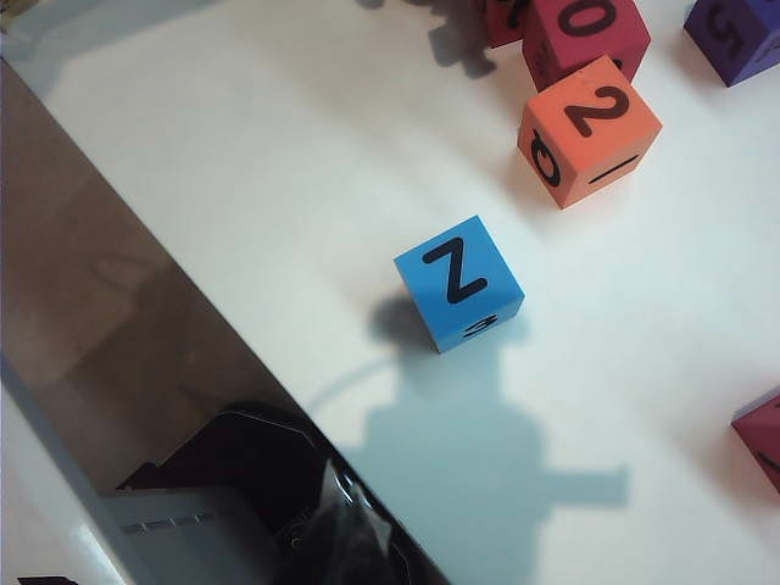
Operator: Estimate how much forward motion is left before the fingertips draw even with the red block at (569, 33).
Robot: ~27.1 cm
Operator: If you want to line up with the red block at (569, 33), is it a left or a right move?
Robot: Right
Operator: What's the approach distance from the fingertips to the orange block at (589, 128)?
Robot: ~23.1 cm
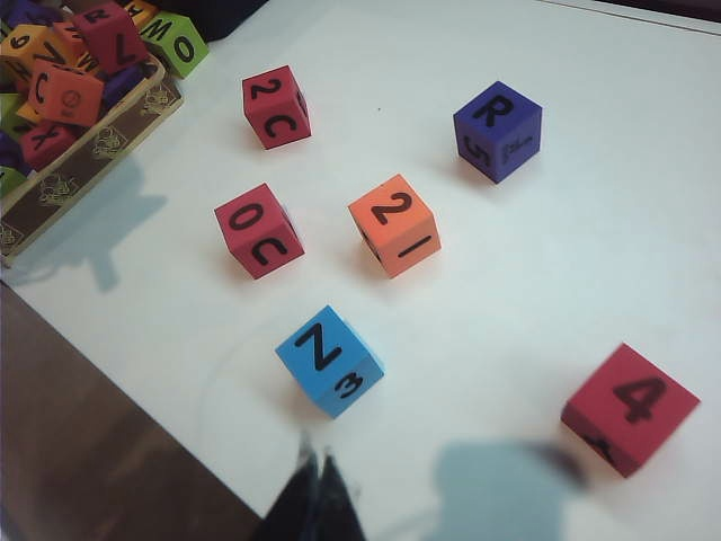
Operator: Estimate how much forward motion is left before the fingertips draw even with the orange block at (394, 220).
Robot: ~29.0 cm
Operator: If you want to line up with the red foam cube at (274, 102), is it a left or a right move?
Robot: Left
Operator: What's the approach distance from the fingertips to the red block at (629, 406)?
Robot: ~14.8 cm
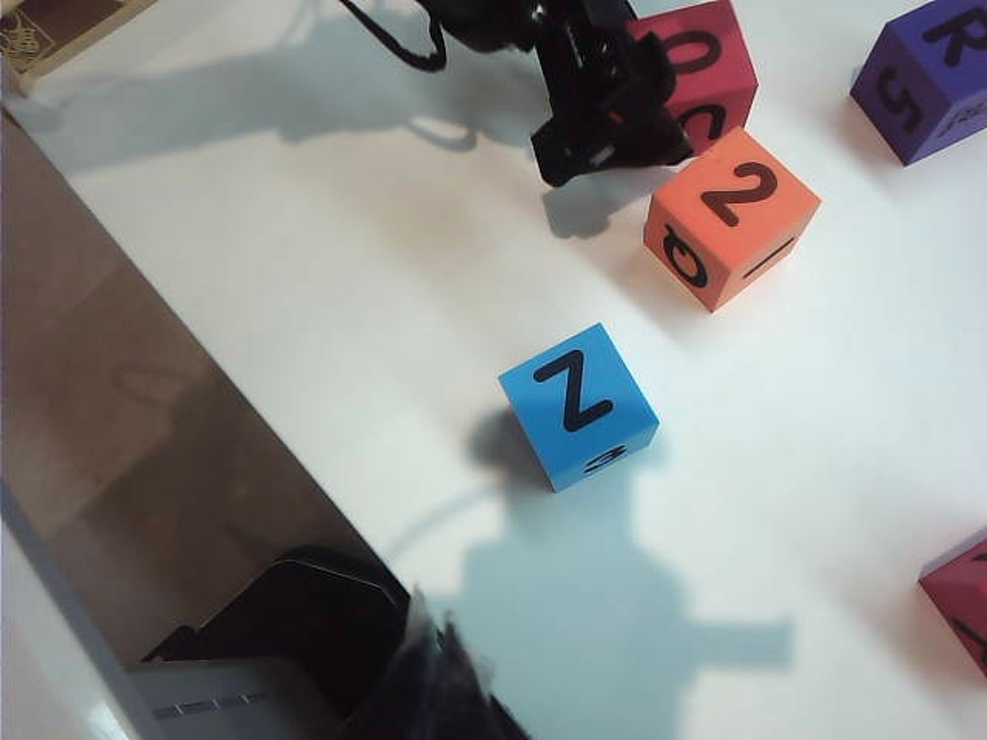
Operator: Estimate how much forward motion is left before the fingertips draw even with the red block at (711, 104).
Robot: ~27.9 cm
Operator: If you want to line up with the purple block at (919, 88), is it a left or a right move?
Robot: Right
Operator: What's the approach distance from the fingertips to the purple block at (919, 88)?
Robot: ~27.9 cm
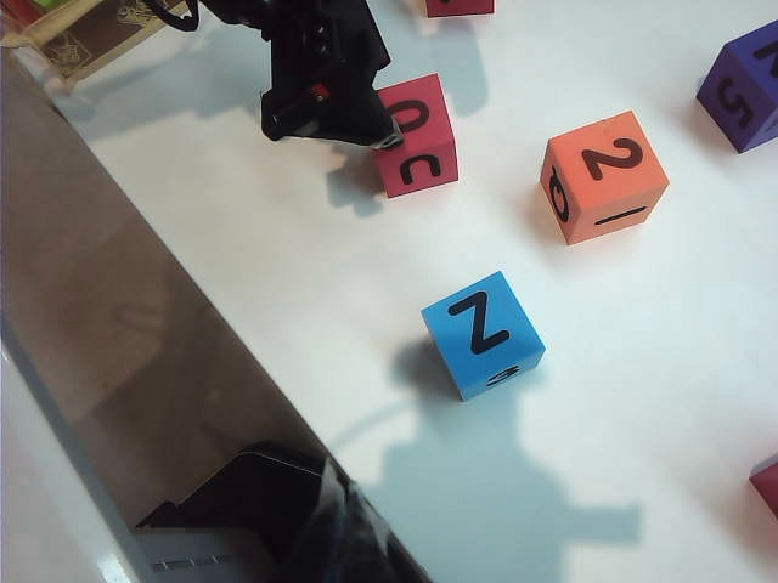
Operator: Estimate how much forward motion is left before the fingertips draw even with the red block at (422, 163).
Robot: ~27.9 cm
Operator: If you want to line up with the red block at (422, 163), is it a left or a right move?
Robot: Right
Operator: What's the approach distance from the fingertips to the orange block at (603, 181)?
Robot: ~23.7 cm
